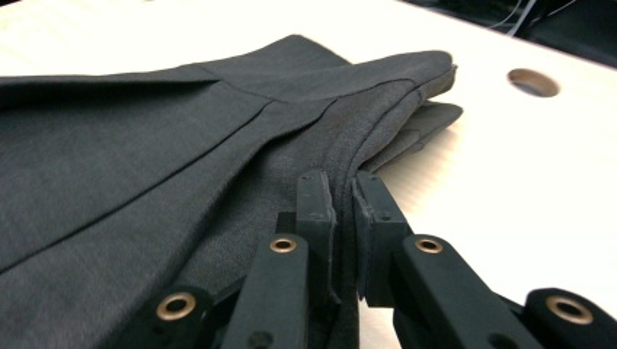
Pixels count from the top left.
Need depth of the surface at x=186, y=268 from the camera. Give it in inches. Just the number.
6.7
Depth reading at the surface at x=425, y=253 (inches)? Just the number.
2.6
how far between the surface at x=425, y=253 and the surface at x=248, y=105
Give it in inches. Just the number.
8.6
From where this photo was taken, how far away is the surface at x=80, y=130 (inches)? Just the number.
9.2
Depth comparison between the surface at x=616, y=181 and the surface at x=141, y=188: which is farther?
surface at x=616, y=181
Need depth of the surface at x=227, y=237 from the camera. Give it in inches. Just the number.
7.2
From where this photo was taken, how far away is the surface at x=248, y=105 (inches)? Just the number.
10.2
what's the real distance the surface at x=141, y=188 to the surface at x=80, y=130
Give it in inches. Just the number.
3.2
